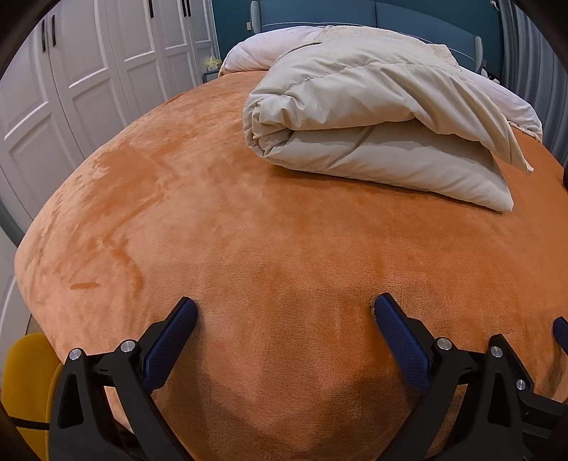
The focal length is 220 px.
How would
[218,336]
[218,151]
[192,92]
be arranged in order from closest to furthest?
[218,336] < [218,151] < [192,92]

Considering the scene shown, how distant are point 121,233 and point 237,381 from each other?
0.471 ft

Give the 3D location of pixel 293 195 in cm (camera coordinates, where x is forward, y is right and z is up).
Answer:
(15.6, 0.6, 3.0)

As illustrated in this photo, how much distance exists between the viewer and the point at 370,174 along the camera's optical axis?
14.6 cm

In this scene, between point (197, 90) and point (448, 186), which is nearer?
point (448, 186)

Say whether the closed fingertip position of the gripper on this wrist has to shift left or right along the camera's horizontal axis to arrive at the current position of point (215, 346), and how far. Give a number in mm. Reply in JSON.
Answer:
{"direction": "left", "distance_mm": 33}

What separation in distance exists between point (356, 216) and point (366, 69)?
9.6 centimetres

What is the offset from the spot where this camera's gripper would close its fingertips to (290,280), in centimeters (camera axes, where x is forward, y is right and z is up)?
(-1.9, 0.4, 1.2)

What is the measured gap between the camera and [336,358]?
8.5 centimetres

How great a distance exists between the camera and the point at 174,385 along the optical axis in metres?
0.08

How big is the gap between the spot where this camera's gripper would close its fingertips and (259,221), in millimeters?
49

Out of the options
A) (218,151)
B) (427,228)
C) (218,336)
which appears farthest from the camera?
(218,151)

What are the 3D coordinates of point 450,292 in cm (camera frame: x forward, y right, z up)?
(9.6, 9.6, -3.2)

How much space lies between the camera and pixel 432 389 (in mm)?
41

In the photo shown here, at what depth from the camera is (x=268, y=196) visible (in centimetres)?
15.6

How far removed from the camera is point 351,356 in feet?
0.28

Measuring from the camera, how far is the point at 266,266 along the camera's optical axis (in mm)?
118

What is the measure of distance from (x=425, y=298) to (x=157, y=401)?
148 mm

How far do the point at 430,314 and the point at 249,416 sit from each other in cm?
10.1

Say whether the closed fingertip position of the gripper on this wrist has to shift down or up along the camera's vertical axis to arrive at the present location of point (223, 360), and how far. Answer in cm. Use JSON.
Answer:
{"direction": "down", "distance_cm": 2.3}

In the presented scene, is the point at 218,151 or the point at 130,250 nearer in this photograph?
the point at 130,250

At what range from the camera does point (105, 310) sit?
0.10 metres

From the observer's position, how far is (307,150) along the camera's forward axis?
0.470ft

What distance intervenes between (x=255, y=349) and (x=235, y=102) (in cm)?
42.0

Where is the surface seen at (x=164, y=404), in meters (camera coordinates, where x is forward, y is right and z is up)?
(0.068, -0.056, -0.079)

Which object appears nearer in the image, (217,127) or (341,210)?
(341,210)

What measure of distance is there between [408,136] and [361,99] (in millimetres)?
48
